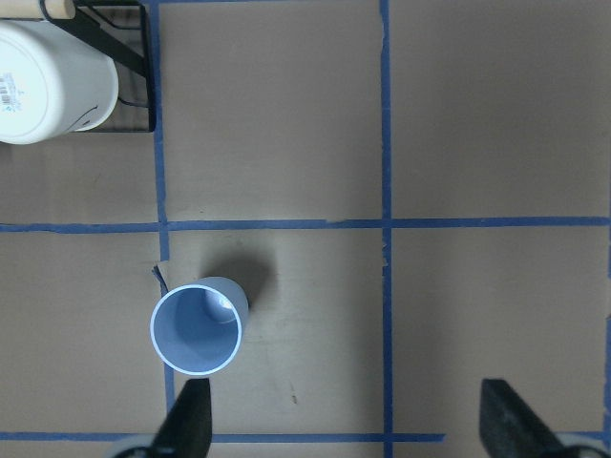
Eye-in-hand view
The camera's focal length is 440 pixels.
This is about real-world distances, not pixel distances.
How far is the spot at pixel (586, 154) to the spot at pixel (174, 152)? That's roughly 0.416 m.
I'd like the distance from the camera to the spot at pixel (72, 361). About 0.481 m from the camera.
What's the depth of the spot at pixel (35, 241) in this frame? Looks like 0.468 m.
